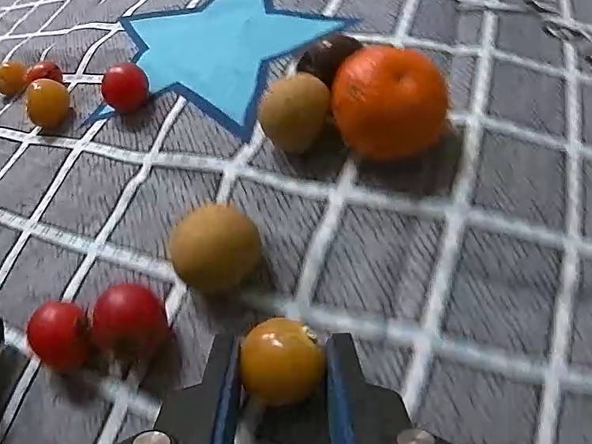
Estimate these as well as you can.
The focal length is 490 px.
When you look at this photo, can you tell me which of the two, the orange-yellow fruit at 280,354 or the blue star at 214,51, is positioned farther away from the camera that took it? The blue star.
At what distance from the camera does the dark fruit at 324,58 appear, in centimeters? 16.6 centimeters.
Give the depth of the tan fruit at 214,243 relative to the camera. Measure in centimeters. 13.5 centimeters.
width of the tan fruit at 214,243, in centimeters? 2.6 centimeters.
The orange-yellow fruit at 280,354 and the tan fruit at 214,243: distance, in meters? 0.040 meters.
